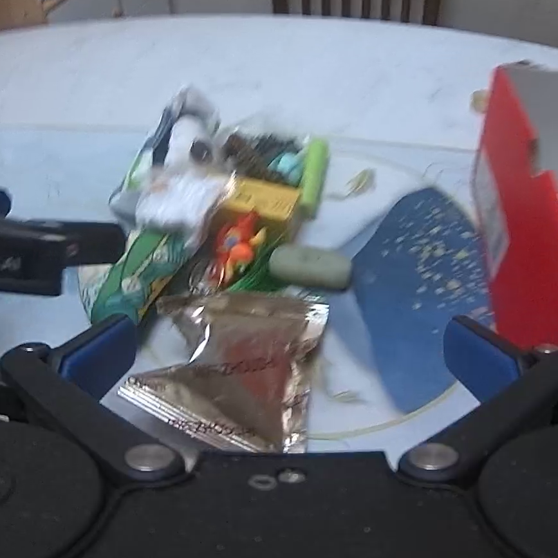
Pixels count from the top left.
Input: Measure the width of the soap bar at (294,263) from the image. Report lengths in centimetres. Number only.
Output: 2.5
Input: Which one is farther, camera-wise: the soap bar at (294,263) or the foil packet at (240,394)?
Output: soap bar
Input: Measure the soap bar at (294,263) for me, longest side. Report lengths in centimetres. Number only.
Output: 5.2
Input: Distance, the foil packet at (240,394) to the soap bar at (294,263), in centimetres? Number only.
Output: 10.2
